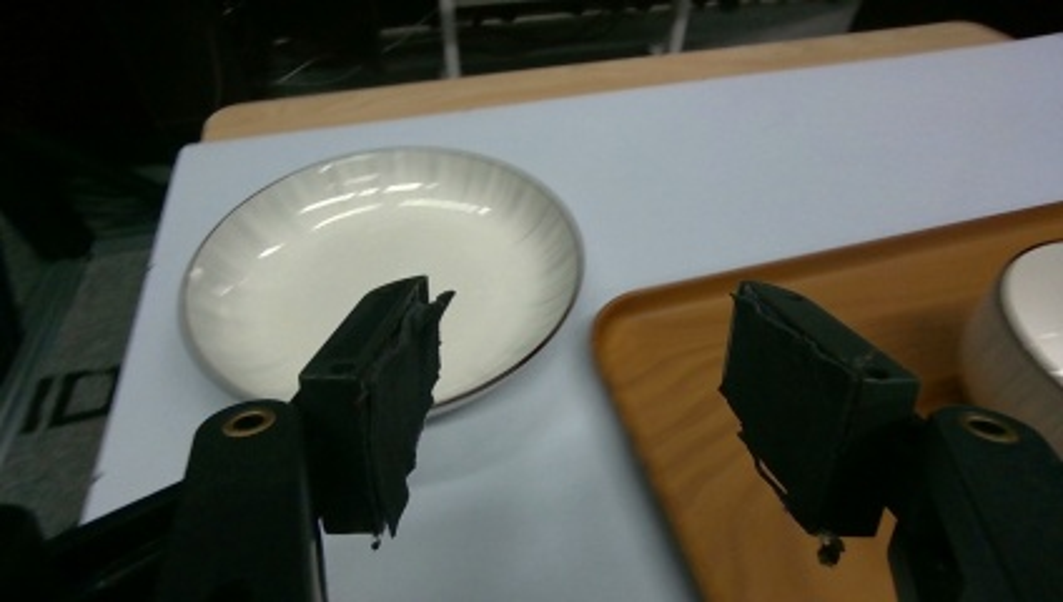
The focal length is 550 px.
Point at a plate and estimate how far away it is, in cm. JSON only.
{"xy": [382, 216], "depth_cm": 30.6}
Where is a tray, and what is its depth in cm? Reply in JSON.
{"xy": [901, 284], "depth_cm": 28.7}
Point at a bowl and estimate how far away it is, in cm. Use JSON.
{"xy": [1014, 337], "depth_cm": 19.1}
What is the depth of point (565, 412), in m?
0.23
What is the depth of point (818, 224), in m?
0.33
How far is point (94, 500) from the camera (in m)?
0.20
